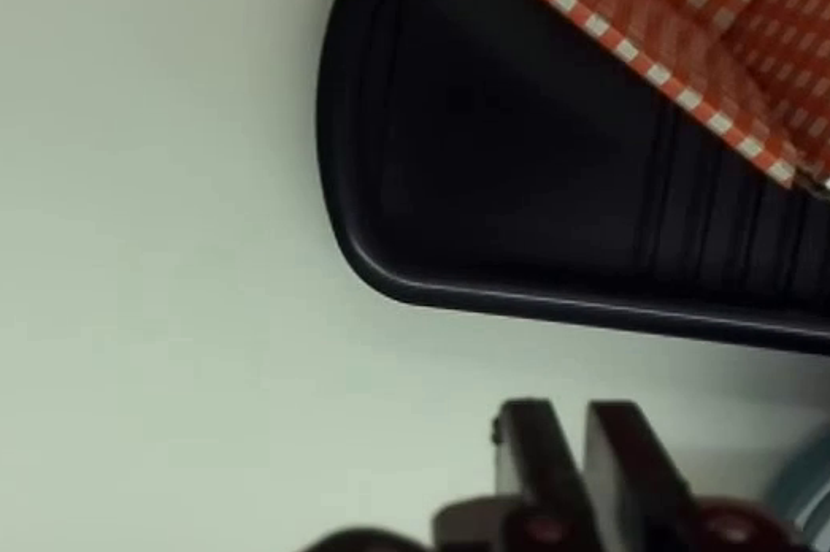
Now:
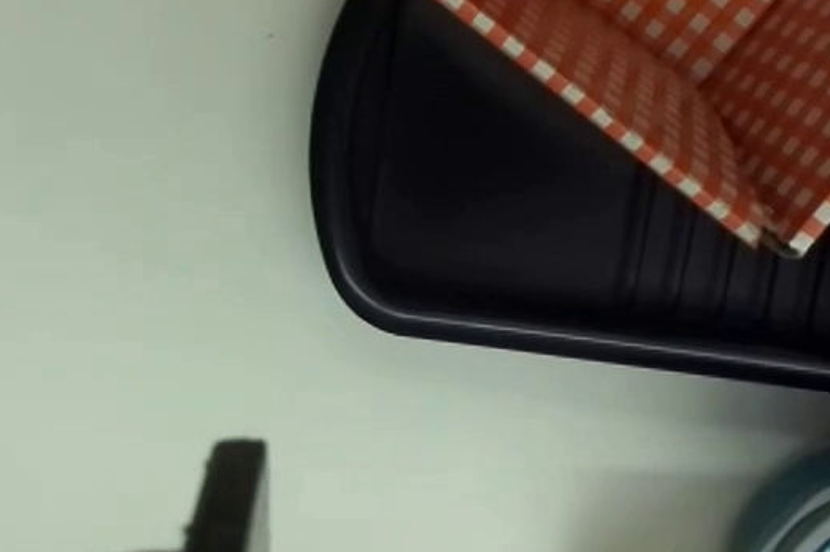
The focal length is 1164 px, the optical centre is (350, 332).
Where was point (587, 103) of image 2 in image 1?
[612, 35]
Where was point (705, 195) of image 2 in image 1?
[736, 132]
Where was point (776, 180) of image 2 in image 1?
[808, 122]
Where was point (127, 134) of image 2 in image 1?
[126, 100]
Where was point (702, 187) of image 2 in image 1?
[733, 124]
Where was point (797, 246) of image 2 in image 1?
out of view
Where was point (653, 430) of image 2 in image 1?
[674, 404]
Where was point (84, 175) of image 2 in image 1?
[82, 143]
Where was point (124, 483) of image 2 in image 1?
[123, 466]
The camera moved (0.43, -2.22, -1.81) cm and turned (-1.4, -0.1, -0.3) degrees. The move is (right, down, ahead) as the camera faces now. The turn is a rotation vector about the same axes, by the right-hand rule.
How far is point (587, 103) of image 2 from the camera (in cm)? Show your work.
Match in image 1: (612, 35)
Lens distortion: small
Corrected for the turn = (612, 35) rotated by (1.4, 0.1, 0.3) degrees = (617, 6)
Disparity in y = 6 - 103 = -97 px
Pixels from centre = 6 - 332 = -326 px
Depth = (focal length · move down - pixels from centre · move ahead) / disparity = (1164 · (-2.22) - (-326) · (-1.81)) / (-97) = (-2584.08 - 590.06) / (-97) = -3174.14 / (-97) = 32.7 cm
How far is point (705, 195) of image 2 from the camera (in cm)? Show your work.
Match in image 1: (736, 132)
Lens distortion: small
Corrected for the turn = (736, 132) rotated by (1.4, 0.1, 0.3) degrees = (741, 105)
Disparity in y = 105 - 195 = -90 px
Pixels from centre = 105 - 332 = -227 px
Depth = (focal length · move down - pixels from centre · move ahead) / disparity = (1164 · (-2.22) - (-227) · (-1.81)) / (-90) = (-2584.08 - 410.87) / (-90) = -2994.95 / (-90) = 33.3 cm
